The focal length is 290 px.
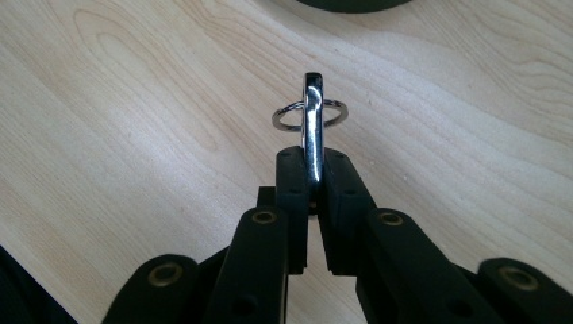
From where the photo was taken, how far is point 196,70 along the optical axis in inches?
6.87

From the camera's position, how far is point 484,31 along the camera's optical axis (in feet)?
0.537

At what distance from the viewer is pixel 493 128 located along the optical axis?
16.2cm

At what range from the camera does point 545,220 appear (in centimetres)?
15.9

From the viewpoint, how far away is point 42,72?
182mm

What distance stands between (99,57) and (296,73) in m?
0.122

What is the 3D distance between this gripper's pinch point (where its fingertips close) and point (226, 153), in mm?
75

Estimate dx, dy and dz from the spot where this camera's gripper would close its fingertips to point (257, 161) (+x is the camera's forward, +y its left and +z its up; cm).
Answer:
(5.8, 2.5, 0.7)

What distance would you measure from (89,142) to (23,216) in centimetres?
6.2

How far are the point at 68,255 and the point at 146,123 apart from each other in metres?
0.093

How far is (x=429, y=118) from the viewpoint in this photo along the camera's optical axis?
0.165 meters

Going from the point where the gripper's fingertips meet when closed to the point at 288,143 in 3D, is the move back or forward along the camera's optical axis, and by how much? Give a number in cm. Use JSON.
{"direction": "forward", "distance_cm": 5.7}

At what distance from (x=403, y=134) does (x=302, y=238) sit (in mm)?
113

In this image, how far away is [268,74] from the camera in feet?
0.563

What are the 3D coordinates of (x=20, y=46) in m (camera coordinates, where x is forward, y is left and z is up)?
(0.183, 0.166, 0.072)

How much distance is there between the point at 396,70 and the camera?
0.167 meters

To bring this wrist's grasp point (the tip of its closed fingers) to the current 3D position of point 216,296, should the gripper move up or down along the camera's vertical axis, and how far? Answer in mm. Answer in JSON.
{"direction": "down", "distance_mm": 17}

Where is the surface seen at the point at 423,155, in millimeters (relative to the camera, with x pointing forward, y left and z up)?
(164, -77, 3)

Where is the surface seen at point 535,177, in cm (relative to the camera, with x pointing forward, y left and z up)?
(16.0, -13.7, -0.9)

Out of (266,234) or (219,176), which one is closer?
(266,234)

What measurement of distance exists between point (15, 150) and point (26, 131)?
0.53 inches

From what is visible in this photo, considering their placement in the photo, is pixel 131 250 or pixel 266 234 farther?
pixel 131 250

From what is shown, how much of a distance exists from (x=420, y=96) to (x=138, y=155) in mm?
168

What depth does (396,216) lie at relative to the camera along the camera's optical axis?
7.3cm

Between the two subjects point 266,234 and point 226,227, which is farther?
point 226,227
